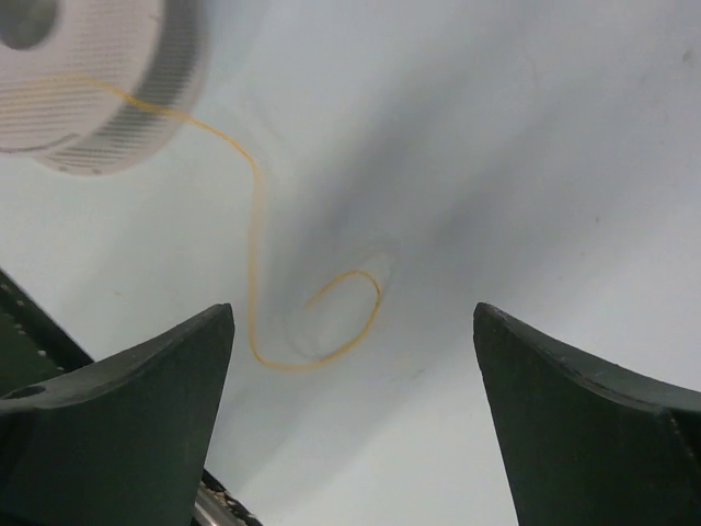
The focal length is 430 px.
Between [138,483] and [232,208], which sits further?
[232,208]

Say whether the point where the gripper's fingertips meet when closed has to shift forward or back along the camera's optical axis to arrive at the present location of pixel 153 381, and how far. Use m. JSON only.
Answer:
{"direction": "back", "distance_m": 0.058}

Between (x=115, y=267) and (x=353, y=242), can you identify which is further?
(x=115, y=267)

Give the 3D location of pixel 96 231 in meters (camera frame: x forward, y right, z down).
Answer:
(0.345, -0.210, -0.028)

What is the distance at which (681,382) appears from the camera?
29.7 cm

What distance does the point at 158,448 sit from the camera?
0.307 ft

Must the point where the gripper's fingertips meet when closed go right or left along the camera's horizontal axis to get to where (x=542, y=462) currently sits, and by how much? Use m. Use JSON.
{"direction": "right", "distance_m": 0.043}

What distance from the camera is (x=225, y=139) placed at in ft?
1.087

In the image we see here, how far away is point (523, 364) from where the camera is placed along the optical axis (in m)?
0.105

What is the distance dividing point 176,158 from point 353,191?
5.63 inches

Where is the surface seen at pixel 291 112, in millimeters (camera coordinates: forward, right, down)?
(325, -48, -117)

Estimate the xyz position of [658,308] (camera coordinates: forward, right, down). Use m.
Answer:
(0.298, 0.213, 0.030)

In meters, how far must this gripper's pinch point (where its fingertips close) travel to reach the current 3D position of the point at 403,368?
0.183

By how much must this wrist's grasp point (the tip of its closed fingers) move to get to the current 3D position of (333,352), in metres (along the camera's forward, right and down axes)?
(0.175, -0.015, 0.049)

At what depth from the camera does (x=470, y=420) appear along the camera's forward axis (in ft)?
1.027

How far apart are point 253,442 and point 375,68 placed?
11.81 inches

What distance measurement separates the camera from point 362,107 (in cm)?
31.9

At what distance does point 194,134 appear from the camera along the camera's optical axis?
334 mm

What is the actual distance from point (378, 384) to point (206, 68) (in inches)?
10.92

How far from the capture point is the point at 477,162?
0.310 m

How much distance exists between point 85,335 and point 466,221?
0.317 metres

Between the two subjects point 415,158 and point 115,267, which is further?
point 115,267

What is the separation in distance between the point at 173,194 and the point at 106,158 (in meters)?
0.065

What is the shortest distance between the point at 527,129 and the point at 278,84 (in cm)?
18.8

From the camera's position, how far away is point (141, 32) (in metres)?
0.267
